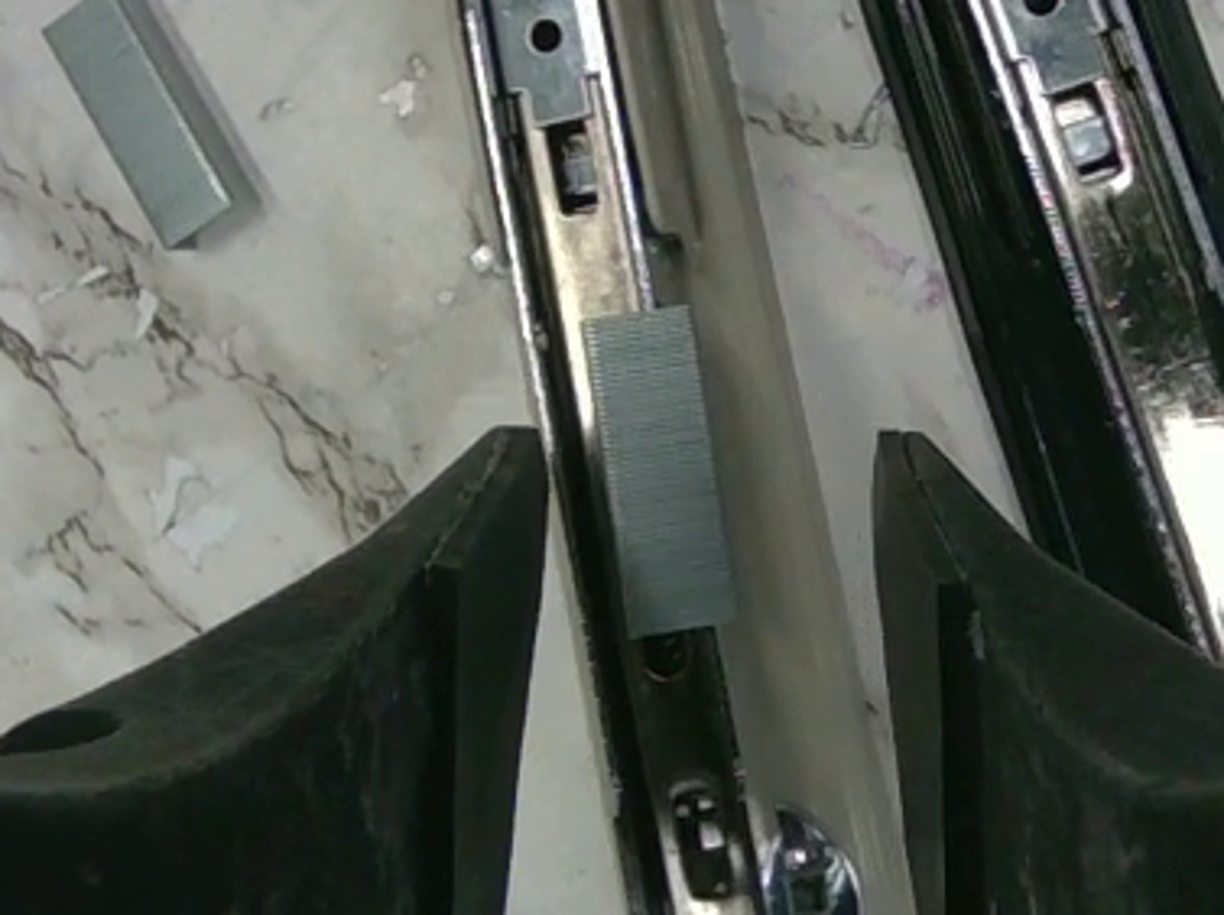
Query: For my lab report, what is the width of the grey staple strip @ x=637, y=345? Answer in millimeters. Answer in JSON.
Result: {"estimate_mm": 12}
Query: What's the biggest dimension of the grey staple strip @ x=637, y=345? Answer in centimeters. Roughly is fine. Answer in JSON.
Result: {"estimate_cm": 4}
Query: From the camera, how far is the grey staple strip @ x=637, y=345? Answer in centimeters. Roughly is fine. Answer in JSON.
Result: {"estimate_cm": 16}
